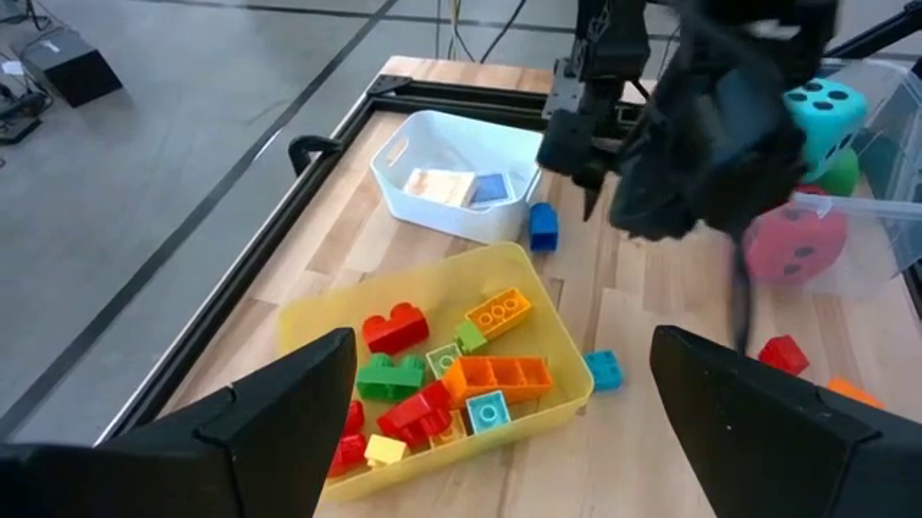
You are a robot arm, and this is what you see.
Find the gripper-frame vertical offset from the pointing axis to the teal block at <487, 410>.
In the tool frame, the vertical correction needed to align with the teal block at <487, 410> is 20.1 centimetres down.
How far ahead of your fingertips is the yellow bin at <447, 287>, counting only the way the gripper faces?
It's 37.8 centimetres.
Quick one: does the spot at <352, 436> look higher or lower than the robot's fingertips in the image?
In the image, the spot at <352, 436> appears lower than the robot's fingertips.
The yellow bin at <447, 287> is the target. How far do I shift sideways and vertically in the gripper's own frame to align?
Move the gripper 3.1 centimetres left and 14.5 centimetres down.
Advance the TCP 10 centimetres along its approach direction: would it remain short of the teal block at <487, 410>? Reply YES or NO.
YES
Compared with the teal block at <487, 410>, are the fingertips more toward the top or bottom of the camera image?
The fingertips are nearer the top of the camera image than the teal block at <487, 410>.
